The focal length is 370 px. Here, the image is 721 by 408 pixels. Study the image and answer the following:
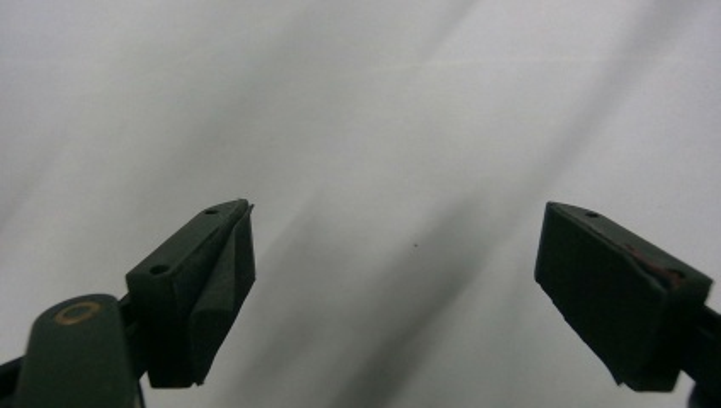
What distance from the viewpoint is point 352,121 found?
0.386 ft

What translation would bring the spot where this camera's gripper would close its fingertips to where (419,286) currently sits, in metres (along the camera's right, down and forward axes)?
(0.010, 0.020, 0.009)

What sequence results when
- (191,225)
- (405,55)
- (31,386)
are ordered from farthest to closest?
(405,55) → (191,225) → (31,386)

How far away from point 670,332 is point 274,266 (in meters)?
0.100

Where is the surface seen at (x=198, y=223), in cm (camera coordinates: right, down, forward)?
(-3.5, 0.4, 8.0)

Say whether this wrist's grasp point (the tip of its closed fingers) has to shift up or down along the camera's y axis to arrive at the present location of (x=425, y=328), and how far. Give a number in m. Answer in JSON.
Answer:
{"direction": "down", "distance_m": 0.034}

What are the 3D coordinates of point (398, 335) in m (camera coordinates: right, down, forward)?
(0.013, 0.044, 0.124)

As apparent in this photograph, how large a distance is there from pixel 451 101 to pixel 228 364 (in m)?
0.113

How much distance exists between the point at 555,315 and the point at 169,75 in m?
0.149

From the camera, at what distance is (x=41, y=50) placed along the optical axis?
11.3 centimetres

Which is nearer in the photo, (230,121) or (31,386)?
(31,386)

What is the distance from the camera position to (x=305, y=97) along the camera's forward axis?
0.117 meters

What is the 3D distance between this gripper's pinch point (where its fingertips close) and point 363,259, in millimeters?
16

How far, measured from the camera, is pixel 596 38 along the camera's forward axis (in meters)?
0.118

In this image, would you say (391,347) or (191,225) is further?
(391,347)

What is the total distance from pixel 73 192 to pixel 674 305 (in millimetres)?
156

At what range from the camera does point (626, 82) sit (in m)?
0.119

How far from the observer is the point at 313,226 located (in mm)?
120

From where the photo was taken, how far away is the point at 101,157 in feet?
0.381

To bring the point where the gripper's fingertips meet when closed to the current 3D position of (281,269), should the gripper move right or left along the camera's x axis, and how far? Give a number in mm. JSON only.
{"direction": "left", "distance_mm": 36}

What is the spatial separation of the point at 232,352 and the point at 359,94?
3.73 inches

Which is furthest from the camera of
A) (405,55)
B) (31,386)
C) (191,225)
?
(405,55)

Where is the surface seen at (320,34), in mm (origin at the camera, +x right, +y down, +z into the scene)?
(-13, -53, 115)

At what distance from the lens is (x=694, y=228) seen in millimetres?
124

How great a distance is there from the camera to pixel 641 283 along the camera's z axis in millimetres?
65

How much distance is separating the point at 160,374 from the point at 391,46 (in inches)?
4.15

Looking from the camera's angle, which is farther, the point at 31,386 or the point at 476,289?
the point at 476,289
